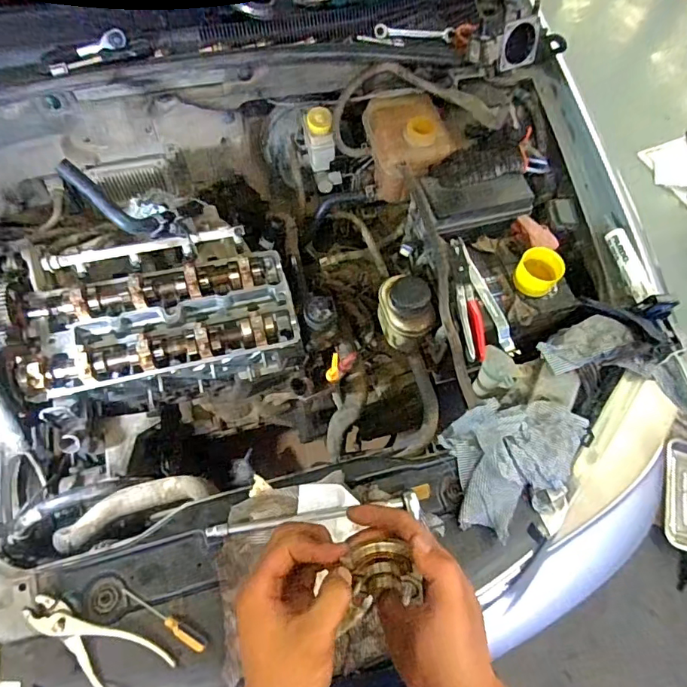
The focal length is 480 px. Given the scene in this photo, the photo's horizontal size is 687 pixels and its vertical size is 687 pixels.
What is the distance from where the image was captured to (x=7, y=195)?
0.98 metres

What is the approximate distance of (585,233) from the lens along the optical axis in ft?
2.89

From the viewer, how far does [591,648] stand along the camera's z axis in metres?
1.30

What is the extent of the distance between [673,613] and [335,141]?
1546 millimetres

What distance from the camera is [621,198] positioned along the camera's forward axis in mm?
861

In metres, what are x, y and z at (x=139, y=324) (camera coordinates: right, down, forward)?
(-0.352, -0.033, 0.829)

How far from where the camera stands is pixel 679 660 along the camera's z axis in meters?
1.32

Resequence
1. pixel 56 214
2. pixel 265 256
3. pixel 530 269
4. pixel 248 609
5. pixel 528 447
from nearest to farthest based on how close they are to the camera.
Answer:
1. pixel 248 609
2. pixel 528 447
3. pixel 530 269
4. pixel 265 256
5. pixel 56 214

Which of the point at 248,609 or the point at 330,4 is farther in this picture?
the point at 330,4

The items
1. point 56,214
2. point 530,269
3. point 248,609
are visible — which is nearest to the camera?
point 248,609

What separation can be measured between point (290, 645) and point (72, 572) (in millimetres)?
443

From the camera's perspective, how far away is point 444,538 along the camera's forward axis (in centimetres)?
67.5

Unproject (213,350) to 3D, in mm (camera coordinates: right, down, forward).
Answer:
(-216, 12, 799)

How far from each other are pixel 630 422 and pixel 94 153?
1.11m

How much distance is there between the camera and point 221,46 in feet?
2.80

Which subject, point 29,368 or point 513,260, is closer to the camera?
point 29,368

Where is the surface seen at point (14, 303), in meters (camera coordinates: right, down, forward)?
(-0.541, -0.066, 0.790)

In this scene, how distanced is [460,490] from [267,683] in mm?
433

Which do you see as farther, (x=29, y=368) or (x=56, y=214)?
(x=56, y=214)

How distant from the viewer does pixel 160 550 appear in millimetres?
641

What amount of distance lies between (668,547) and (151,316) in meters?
1.53

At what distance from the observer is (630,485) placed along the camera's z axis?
779mm

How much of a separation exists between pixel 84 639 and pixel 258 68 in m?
0.94
